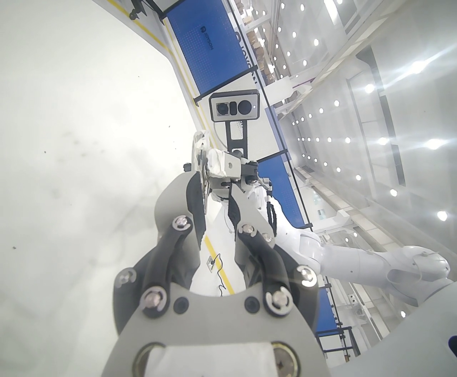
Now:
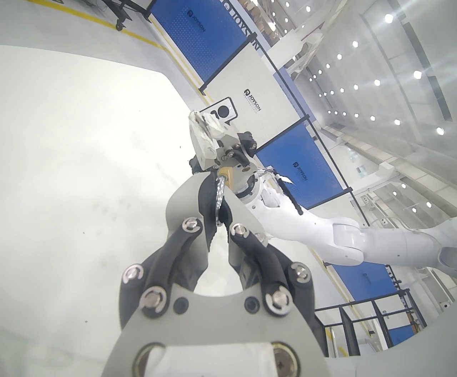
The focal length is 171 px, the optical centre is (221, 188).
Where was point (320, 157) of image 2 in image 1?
[289, 191]
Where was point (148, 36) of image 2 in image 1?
[158, 35]
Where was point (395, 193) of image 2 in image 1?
[346, 240]
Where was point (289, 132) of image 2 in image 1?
[267, 161]
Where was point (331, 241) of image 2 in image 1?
[297, 249]
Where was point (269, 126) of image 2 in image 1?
[250, 151]
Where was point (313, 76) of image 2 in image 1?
[296, 121]
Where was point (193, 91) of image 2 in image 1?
[188, 98]
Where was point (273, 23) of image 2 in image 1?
[272, 66]
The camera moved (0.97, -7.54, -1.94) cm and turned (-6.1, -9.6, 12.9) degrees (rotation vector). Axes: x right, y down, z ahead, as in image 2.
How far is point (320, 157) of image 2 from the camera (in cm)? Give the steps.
Match in image 1: (289, 191)
Lens distortion: small
Without the rotation = (289, 191) rotated by (6.1, 9.6, -12.9) degrees = (322, 152)
Disparity in y = 152 - 157 = -5 px, too small to triangulate
Depth by eye ~ 280.4 cm
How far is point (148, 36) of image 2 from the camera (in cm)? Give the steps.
Match in image 1: (158, 35)
Lens distortion: too large to triangulate
Depth by eye ~ 238.2 cm
